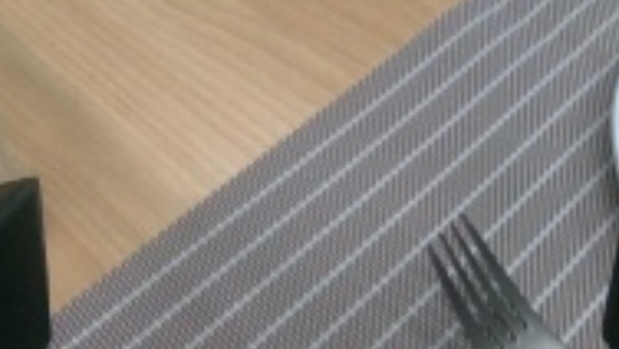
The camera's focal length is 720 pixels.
> Could you estimate how far the placemat @ (301, 271) is from the camera (cm)?
Approximately 23.0 cm.
> How far is pixel (51, 21) to pixel (166, 169) (cm)?
Close to 9.6 cm.
> Let me know whether pixel (195, 169) is farther from the camera than 40 cm. Return a boolean.
false
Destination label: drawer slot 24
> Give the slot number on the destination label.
The destination label says slot 24.
> Pixel (51, 21) nearer to the lens than pixel (232, 205)? Return a boolean.
false
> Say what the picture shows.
The picture shows a metal fork on a grey striped placemat on a light wooden surface, with dark gripper parts at the edges.
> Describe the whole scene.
A grey woven placemat with pale stripes lies diagonally across a light wooden surface. A metal fork rests on the mat near the bottom, with its tines pointing up and to the left. Dark gripper parts show at the left and right edges, and a bit of something white is visible at the right edge.
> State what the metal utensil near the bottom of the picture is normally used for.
It is normally used for picking up food and eating it.
